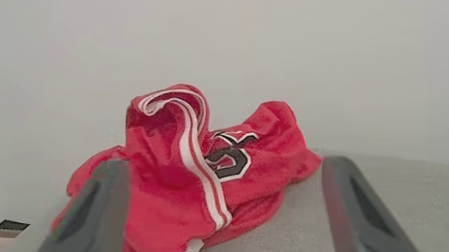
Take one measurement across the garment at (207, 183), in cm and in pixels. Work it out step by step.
Actual size ≈ 13.8 cm
Endpoints: (133, 99), (248, 230)
Apparent size = sqrt((248 - 133)^2 + (230 - 99)^2) = 174 px
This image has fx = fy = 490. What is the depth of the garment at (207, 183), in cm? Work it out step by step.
Depth = focal length * actual size / apparent size = 490 * 13.8 / 174 = 38.9 cm
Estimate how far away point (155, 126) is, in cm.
39.6
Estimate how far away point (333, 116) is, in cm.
71.6
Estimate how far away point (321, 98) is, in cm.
71.0
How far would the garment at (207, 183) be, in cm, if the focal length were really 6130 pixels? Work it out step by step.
Depth = focal length * actual size / apparent size = 6130 * 13.8 / 174 = 486.2 cm
